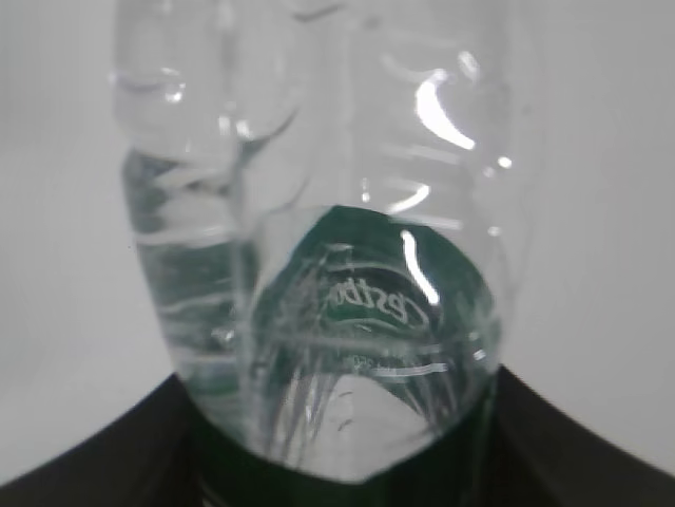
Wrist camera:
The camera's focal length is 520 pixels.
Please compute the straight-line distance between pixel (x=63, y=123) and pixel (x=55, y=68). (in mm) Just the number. 23
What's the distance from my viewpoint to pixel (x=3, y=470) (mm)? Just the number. 200
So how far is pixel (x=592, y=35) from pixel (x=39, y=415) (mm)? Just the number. 328
